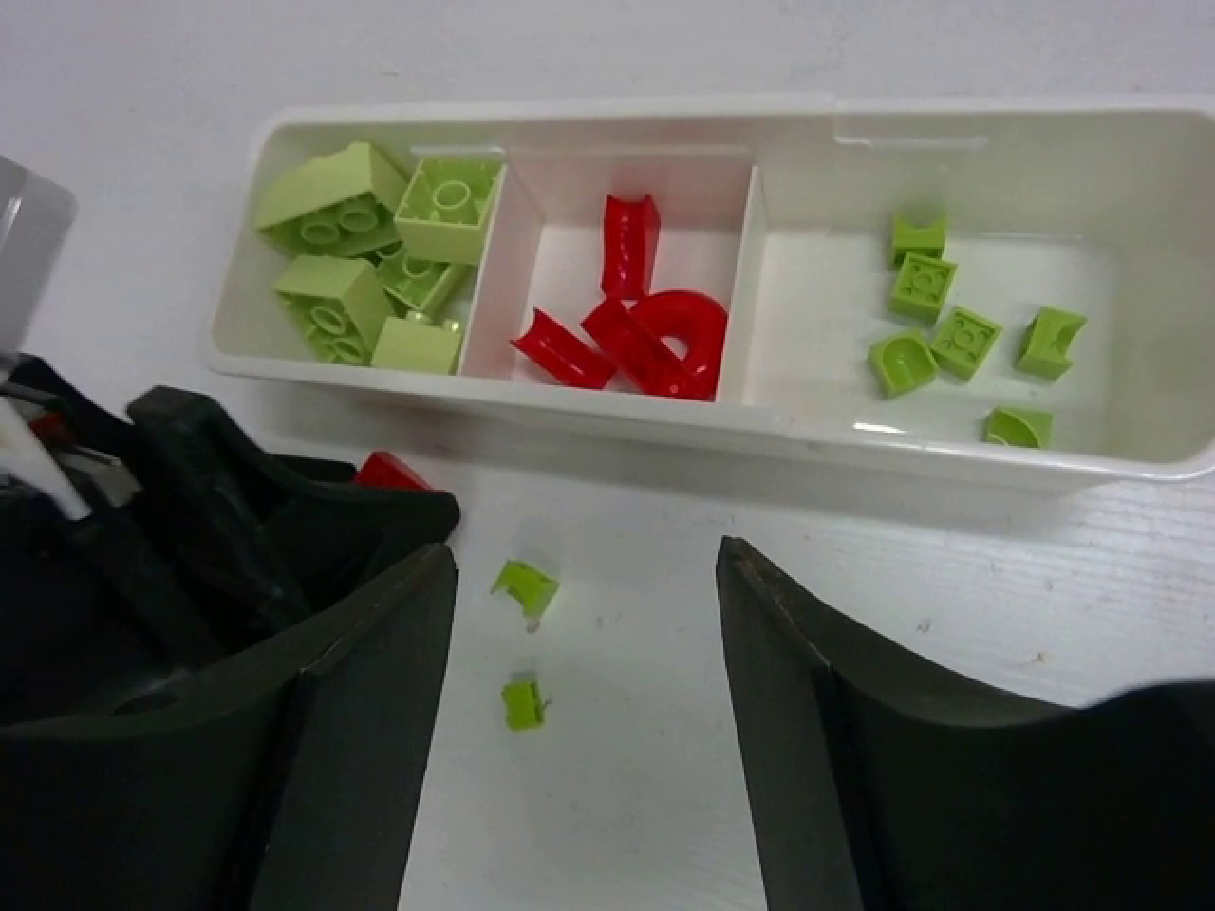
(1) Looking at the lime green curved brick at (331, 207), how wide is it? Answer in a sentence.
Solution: A gripper closing on the lime green curved brick at (331, 207) needs an opening of about 5.0 cm.
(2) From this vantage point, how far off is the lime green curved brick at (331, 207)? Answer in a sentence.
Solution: The lime green curved brick at (331, 207) sits 26.2 cm from the camera.
